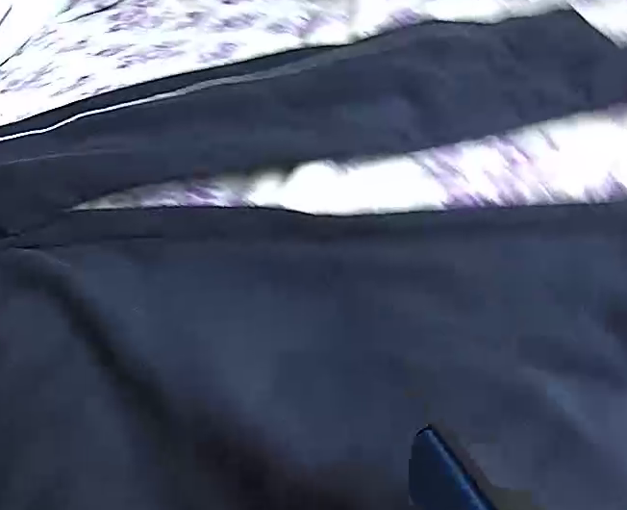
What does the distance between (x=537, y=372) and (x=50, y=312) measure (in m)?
0.18

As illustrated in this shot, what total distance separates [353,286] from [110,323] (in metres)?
0.09

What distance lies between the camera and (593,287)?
164 mm

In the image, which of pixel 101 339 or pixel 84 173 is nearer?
pixel 101 339

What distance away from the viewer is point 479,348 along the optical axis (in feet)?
0.52

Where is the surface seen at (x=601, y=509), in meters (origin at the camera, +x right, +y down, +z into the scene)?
(0.070, 0.056, 0.116)

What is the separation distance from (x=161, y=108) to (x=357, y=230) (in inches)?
8.50

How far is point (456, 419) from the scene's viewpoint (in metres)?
0.15

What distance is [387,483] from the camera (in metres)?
0.14

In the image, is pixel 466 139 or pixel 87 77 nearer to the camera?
pixel 466 139

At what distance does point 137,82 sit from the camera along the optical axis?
0.47 metres

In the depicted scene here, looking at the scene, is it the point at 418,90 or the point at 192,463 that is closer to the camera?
the point at 192,463

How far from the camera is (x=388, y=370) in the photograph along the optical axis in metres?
0.16

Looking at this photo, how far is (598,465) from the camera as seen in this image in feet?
0.40

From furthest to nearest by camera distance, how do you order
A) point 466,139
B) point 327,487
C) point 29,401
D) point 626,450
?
1. point 466,139
2. point 29,401
3. point 327,487
4. point 626,450

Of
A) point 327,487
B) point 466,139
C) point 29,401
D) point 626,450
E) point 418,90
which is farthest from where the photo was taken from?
point 418,90

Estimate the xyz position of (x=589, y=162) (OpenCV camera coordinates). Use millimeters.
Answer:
(123, -40, 239)

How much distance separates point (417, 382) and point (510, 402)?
2.7cm

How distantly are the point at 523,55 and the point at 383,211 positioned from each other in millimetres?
163

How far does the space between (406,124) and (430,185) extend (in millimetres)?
54

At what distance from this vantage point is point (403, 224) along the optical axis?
0.722ft

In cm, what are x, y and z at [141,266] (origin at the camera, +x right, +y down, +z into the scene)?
(-6.9, 0.4, 23.3)

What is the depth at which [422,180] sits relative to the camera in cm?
25.8
